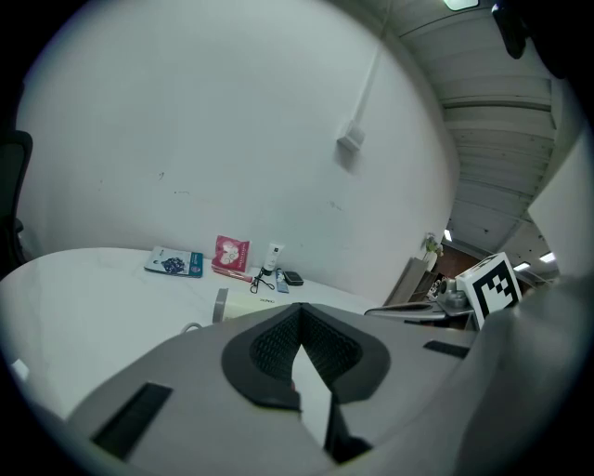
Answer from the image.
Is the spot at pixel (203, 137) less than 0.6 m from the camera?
Yes

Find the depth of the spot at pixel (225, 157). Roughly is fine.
0.34 m

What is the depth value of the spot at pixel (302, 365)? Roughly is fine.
0.21 m

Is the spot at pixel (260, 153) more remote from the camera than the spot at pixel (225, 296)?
Yes

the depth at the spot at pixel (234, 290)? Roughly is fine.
0.34 m

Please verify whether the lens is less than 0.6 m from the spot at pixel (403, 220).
No

